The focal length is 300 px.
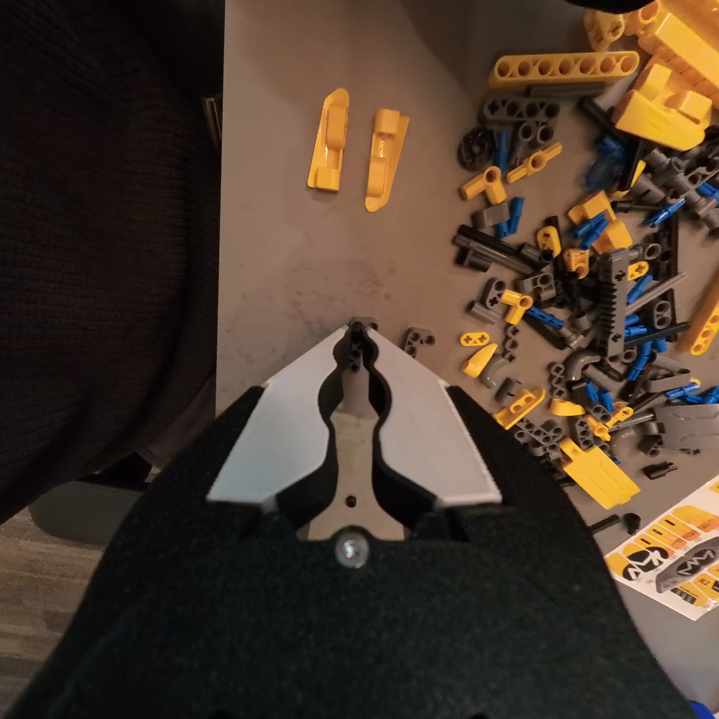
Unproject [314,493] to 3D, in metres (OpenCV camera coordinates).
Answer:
(-0.010, 0.031, 0.069)

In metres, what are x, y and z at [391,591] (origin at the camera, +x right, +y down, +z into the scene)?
(0.005, 0.036, 0.047)

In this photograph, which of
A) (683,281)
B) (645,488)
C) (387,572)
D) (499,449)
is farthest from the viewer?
(645,488)

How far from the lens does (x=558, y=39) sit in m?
0.122

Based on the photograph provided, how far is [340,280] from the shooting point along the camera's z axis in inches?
6.31

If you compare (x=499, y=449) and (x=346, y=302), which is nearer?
(x=499, y=449)

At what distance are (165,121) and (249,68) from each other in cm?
9.1

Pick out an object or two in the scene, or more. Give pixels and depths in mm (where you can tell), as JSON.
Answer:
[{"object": "loose grey connector", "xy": [418, 339], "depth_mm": 165}, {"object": "small dark grey beam", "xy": [355, 352]}, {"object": "grey worktop", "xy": [296, 249], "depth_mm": 155}]

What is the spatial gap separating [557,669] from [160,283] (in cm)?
23.9

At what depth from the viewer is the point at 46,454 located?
18.3 centimetres

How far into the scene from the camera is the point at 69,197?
0.151 m

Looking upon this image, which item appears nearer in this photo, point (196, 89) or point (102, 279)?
point (102, 279)

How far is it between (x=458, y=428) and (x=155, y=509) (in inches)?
2.84

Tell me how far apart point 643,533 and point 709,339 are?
0.158 m

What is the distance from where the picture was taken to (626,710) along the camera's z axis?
1.46 inches

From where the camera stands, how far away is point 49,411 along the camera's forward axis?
17.0 cm

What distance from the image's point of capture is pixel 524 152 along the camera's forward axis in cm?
13.6

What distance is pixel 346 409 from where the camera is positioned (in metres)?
0.190
